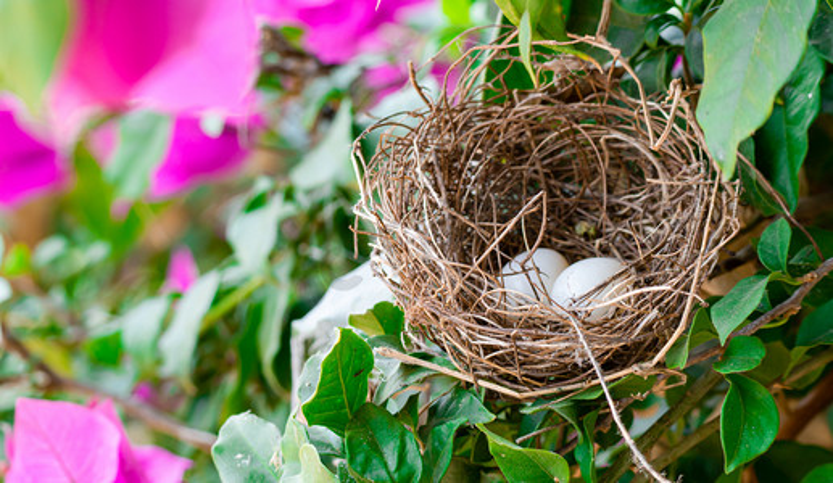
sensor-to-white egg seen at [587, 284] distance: 33 centimeters
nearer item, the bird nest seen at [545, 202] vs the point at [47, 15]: the point at [47, 15]
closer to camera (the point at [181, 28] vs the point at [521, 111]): the point at [181, 28]
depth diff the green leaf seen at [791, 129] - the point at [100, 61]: 12 centimeters
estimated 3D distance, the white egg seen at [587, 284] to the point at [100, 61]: 20 centimeters
